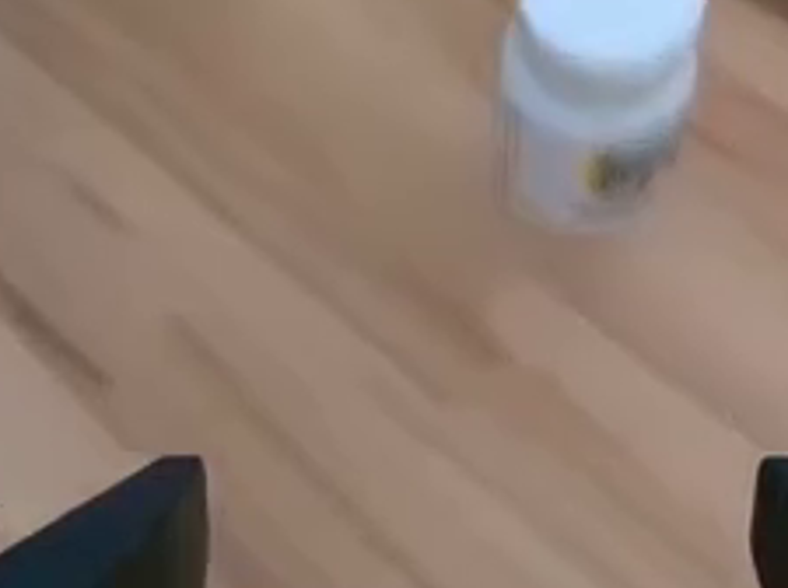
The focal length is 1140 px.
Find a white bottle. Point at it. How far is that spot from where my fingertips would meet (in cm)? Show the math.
Where the fingertips would meet: pixel (500, 500), depth ≈ 10.9 cm
White bottle: pixel (600, 47), depth ≈ 26.1 cm
Ahead = object depth − fingertip depth = 26.1 − 10.9 = 15.2 cm
Right of the fingertips ≈ 3.8 cm
Down from the fingertips ≈ -7.9 cm
Total distance = √(ahead² + right² + down²) = √(15.2² + 3.8² + (-7.9)²) = 17.5 cm
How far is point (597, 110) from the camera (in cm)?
27.9
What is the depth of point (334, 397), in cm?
33.6
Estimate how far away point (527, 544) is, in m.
0.32
